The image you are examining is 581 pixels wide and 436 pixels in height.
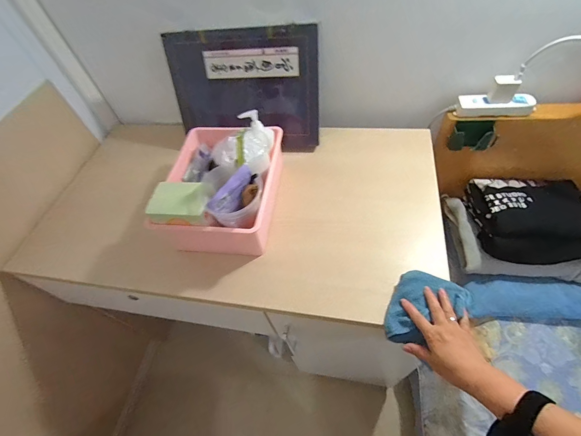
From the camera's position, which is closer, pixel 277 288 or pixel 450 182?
pixel 277 288

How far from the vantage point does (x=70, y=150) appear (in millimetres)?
893

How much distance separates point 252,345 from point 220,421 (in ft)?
0.995

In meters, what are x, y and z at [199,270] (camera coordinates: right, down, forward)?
(-0.208, 0.119, 0.678)

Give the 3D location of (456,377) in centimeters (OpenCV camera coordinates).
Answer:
(24.1, 23.1, 43.1)

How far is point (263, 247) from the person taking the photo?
660 mm

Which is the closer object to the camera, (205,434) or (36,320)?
(36,320)

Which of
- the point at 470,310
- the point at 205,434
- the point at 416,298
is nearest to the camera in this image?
the point at 416,298

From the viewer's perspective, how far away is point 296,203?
73.7 centimetres

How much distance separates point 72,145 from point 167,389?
0.998 m

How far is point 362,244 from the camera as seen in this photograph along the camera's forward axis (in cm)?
66.4

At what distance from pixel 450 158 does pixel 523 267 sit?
35.3 cm

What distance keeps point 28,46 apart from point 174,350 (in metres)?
1.136

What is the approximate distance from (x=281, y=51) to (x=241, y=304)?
57.6 centimetres

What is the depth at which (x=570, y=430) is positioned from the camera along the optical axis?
12.64 inches

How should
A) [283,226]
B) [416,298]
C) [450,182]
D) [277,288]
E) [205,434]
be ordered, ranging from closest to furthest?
[416,298] < [277,288] < [283,226] < [450,182] < [205,434]

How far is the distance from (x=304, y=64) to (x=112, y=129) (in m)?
0.706

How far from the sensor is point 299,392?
1281 mm

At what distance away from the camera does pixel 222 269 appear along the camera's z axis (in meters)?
0.694

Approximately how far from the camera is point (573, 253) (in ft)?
2.420

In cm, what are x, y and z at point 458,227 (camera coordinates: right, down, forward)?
(51.7, 3.0, 91.5)

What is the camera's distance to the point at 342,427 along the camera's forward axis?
1.276m
